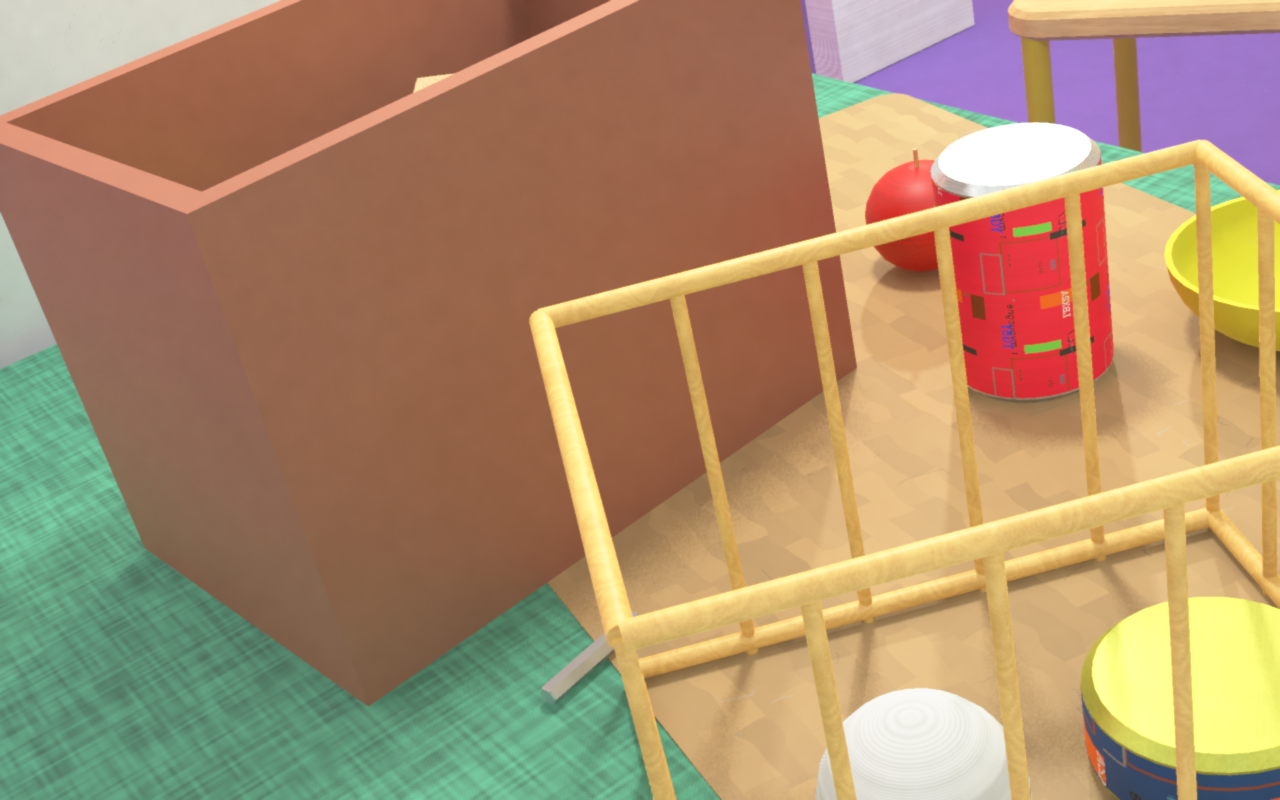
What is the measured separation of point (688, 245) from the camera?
720 millimetres

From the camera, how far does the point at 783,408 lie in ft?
2.60

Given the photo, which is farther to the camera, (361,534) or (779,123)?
(779,123)

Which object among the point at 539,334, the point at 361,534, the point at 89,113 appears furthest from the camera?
the point at 89,113

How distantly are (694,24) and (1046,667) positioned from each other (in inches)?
11.64

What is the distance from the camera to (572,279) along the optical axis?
68.1 cm

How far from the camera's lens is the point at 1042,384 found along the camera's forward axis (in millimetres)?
751

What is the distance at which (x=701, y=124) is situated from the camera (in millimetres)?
707

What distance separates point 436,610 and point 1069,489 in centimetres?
27.0

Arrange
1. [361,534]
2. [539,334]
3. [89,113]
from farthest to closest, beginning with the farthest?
[89,113], [361,534], [539,334]

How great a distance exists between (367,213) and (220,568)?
0.676 ft

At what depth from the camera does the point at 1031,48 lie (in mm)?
1664

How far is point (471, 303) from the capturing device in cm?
64.9

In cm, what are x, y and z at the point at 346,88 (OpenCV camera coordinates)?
(-14.2, -15.1, 80.2)

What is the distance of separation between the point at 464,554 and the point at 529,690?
0.06 metres

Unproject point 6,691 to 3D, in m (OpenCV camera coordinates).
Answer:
(-0.279, 0.128, 0.729)

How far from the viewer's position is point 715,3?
0.69m

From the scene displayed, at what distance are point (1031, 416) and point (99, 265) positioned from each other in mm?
408

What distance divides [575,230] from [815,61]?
7.516 feet

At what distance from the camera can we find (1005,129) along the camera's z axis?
29.86 inches

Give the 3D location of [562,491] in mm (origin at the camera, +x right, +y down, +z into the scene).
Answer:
(-33, 39, 708)

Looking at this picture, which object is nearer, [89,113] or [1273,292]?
[1273,292]

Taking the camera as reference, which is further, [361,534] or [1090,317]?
[1090,317]
